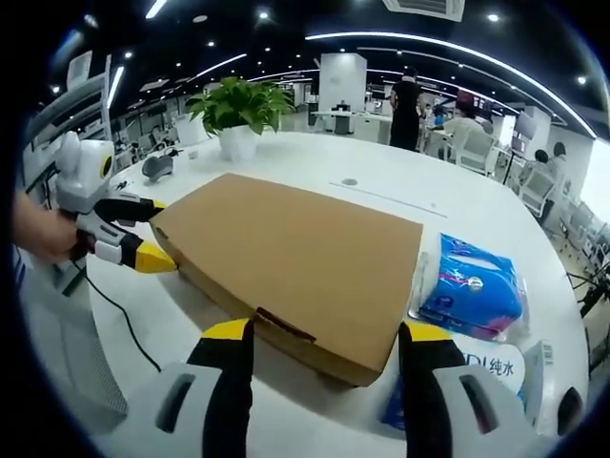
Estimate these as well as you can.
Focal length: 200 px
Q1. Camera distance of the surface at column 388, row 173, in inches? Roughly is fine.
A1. 22 inches

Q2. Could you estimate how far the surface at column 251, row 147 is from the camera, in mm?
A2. 674 millimetres

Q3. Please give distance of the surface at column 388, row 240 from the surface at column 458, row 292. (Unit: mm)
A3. 107 millimetres

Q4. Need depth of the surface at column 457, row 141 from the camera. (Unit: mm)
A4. 1667 millimetres

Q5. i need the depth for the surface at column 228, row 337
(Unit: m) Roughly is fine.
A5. 0.08 metres

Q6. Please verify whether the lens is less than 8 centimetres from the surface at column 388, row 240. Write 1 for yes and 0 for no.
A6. 0

